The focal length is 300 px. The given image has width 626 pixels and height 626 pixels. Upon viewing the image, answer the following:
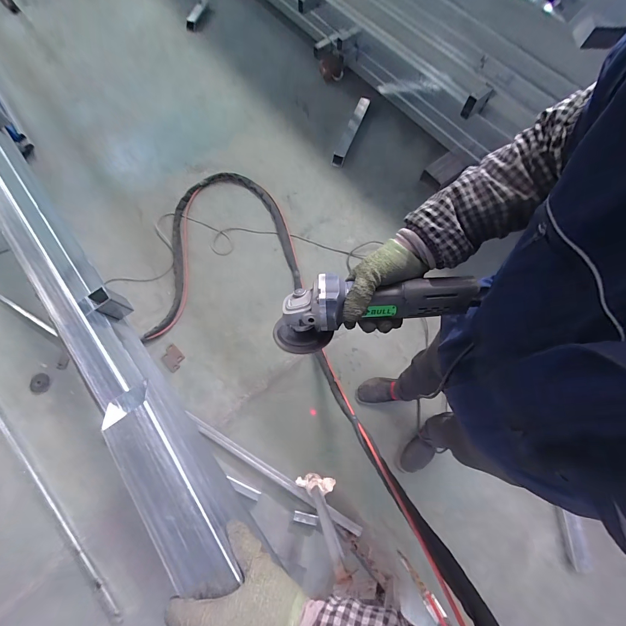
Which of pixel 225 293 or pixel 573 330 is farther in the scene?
pixel 225 293

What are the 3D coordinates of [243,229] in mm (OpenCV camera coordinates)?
(-338, -406, 1473)

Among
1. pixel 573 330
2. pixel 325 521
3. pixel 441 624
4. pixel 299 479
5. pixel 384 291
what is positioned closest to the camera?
pixel 573 330

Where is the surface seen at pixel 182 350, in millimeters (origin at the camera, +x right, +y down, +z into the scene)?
(-571, 166, 1326)

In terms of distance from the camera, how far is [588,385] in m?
0.222

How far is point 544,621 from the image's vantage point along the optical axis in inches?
40.60

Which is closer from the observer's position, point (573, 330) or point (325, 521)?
point (573, 330)

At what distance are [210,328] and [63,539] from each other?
2.975 ft

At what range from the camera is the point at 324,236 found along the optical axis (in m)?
1.472

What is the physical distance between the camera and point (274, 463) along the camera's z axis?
1.175m

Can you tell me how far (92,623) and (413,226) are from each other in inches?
62.16

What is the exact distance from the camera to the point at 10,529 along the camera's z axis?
1.102 m

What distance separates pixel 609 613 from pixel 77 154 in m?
2.841

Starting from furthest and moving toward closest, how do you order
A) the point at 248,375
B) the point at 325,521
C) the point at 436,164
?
1. the point at 436,164
2. the point at 248,375
3. the point at 325,521

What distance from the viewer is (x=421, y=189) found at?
58.96 inches

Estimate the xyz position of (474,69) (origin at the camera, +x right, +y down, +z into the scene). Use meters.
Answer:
(0.667, -1.002, 1.250)

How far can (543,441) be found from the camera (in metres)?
0.284

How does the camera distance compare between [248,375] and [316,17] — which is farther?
[316,17]

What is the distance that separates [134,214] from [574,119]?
1.556 metres

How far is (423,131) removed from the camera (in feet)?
5.181

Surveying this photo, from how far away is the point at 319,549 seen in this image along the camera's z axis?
1106 millimetres

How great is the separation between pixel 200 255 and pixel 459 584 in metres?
1.408

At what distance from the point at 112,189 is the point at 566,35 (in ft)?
6.675
